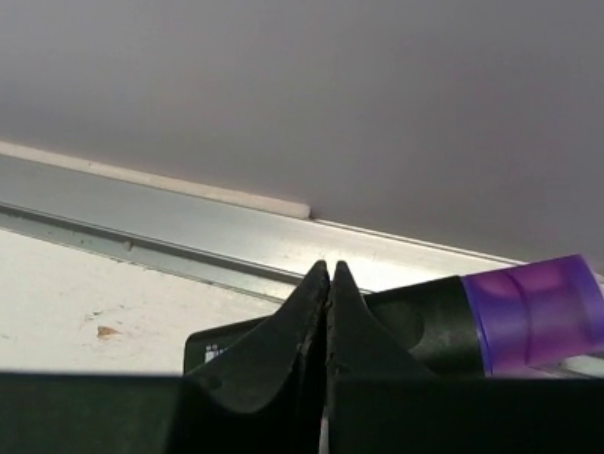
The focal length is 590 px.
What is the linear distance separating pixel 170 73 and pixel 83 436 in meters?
0.153

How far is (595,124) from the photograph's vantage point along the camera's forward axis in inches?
5.24

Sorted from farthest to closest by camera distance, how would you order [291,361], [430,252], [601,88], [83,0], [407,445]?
1. [430,252]
2. [83,0]
3. [601,88]
4. [291,361]
5. [407,445]

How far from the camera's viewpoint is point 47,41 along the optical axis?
182mm

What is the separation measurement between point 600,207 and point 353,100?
0.240 ft

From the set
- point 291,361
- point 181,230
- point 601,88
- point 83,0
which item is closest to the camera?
point 291,361

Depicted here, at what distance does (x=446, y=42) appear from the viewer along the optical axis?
13.1 cm

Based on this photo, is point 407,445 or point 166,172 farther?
point 166,172

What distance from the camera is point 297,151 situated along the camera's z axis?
0.182 m

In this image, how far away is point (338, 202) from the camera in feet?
0.648

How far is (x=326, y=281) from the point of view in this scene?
0.132m

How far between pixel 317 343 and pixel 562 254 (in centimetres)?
11.3

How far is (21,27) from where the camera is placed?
0.594 ft

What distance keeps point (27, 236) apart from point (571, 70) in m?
0.171

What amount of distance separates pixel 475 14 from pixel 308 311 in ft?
0.235

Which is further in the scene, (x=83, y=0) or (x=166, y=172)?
(x=166, y=172)

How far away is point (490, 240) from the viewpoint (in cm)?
18.4

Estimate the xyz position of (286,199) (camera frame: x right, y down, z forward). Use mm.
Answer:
(-5, -10, 208)

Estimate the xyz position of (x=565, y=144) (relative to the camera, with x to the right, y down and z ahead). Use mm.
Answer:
(66, -21, 141)

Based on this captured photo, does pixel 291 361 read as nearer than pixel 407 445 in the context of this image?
No

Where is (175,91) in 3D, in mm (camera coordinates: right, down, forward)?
(-38, -41, 180)

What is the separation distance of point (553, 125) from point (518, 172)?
0.062ft

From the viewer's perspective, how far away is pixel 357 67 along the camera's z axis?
146 millimetres
